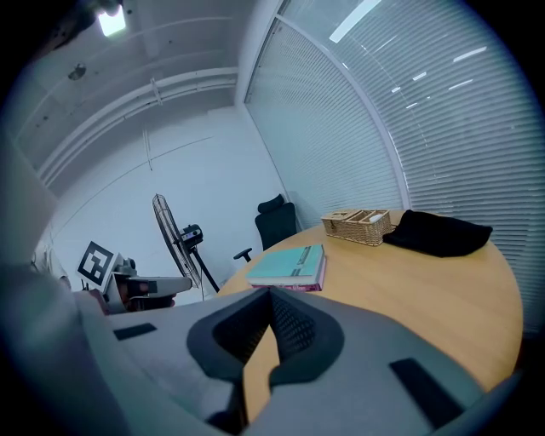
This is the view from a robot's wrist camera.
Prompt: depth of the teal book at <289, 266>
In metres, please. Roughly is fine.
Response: 0.37 metres

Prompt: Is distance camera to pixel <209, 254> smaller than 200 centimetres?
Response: yes

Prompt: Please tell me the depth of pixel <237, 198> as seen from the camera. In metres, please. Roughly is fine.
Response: 1.43 metres

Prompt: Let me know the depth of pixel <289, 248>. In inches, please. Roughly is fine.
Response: 27 inches

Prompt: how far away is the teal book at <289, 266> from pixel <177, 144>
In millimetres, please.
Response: 1803 millimetres

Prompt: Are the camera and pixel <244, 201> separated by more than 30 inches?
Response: yes

